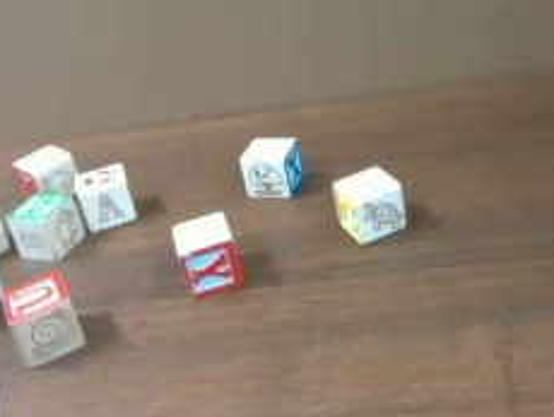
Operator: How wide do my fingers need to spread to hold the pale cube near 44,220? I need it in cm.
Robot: Close to 4.1 centimeters.
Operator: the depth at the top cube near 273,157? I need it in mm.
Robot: It's roughly 505 millimeters from the lens.
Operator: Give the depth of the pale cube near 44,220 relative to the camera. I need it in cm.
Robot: Around 47.4 centimeters.
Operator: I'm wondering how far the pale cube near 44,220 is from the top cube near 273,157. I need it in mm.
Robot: It's about 144 millimeters.
